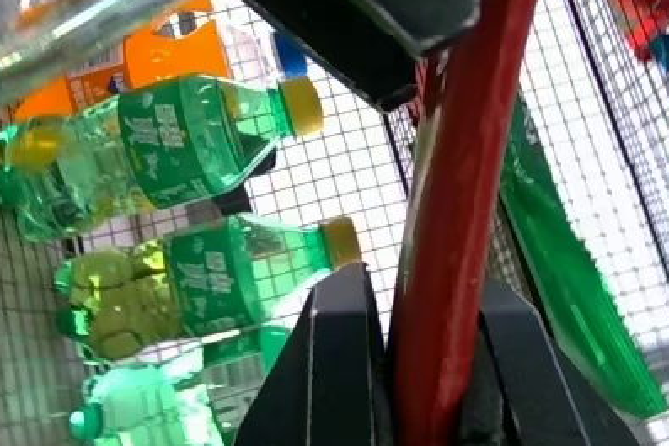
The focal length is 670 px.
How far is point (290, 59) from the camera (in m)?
0.375
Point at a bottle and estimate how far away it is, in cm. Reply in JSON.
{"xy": [179, 140], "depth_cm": 30.5}
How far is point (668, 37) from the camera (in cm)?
37.5
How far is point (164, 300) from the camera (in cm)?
33.3
